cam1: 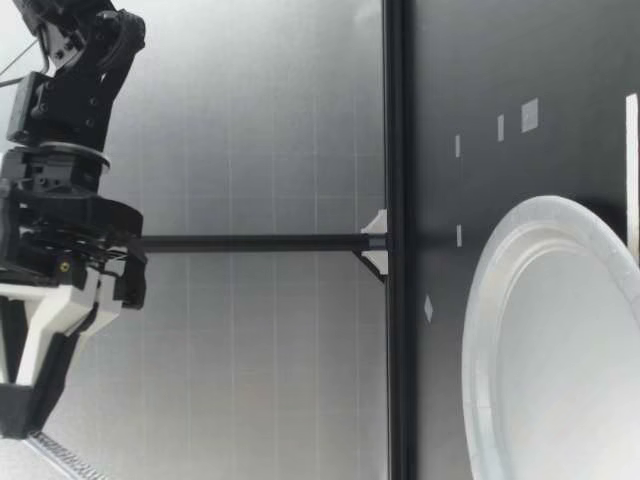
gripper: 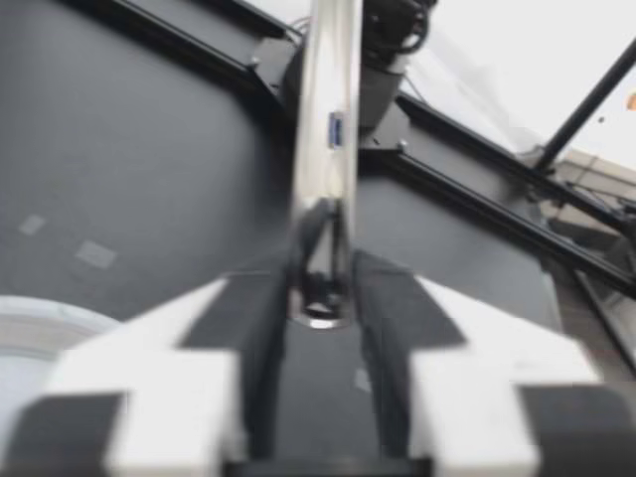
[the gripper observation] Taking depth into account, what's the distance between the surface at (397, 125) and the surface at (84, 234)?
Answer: 40.1 centimeters
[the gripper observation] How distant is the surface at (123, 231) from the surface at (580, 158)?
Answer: 75.8 centimeters
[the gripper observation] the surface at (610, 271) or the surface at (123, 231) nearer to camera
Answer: The surface at (123, 231)
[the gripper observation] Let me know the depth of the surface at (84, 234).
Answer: 43.8 centimeters
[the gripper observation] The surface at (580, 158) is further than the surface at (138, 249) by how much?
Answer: 53.5 centimeters
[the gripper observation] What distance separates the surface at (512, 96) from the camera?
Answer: 97.1 centimeters
